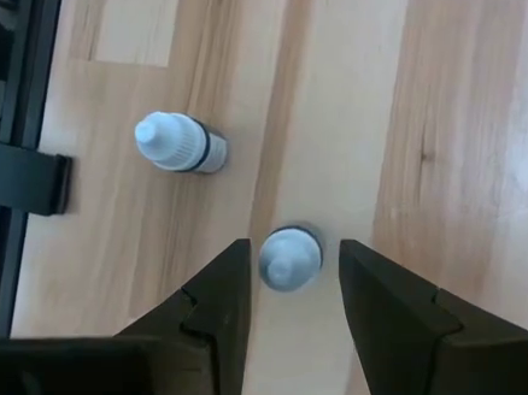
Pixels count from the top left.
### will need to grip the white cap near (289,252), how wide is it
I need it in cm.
Roughly 1.8 cm

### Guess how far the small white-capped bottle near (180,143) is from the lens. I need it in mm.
Roughly 115 mm

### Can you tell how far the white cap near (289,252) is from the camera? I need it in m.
Roughly 0.107 m

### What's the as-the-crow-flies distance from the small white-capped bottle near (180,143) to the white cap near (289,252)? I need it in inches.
Roughly 1.8 in

